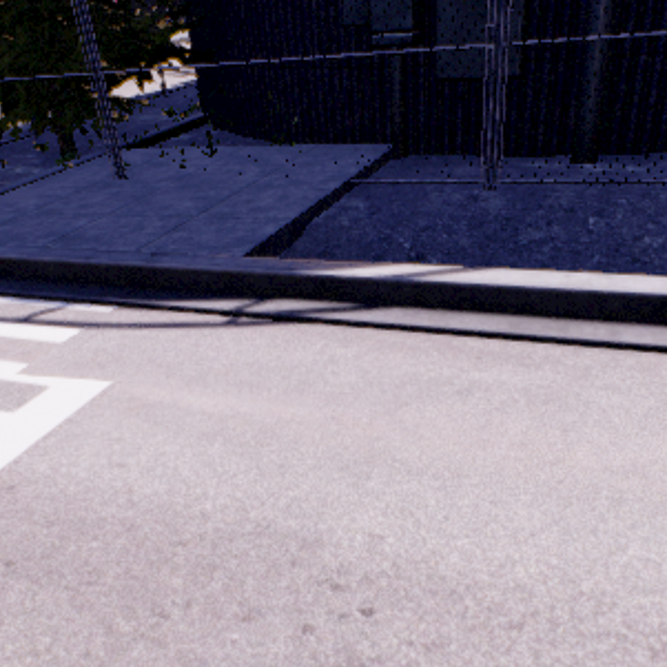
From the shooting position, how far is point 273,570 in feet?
11.1

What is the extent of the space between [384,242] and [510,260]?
1.32 meters

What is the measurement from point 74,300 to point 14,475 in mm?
3024

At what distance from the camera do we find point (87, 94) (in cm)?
1342

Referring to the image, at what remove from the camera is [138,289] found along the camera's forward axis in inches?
279

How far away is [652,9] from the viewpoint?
9.35 meters

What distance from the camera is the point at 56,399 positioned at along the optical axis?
5248 mm

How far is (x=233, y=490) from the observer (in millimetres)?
4023

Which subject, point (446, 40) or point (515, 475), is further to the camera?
point (446, 40)

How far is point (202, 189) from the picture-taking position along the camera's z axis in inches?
384

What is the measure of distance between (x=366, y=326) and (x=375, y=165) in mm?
4925

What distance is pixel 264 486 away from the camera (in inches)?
159

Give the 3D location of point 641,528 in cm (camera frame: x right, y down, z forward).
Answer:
(154, 99, 349)

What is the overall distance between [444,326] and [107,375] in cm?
268

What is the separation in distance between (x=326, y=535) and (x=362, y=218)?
5.39 m

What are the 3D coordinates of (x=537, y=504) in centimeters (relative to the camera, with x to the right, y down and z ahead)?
(108, 92, 372)

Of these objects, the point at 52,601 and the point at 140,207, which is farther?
the point at 140,207

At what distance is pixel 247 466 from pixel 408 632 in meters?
1.63

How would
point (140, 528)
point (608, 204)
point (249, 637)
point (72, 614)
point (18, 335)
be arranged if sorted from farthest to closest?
point (608, 204) → point (18, 335) → point (140, 528) → point (72, 614) → point (249, 637)

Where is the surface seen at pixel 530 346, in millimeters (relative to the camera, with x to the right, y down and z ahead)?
(1460, 142, 5431)

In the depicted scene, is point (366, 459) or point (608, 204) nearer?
point (366, 459)

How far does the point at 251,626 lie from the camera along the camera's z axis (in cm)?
305

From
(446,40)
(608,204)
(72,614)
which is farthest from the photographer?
(446,40)
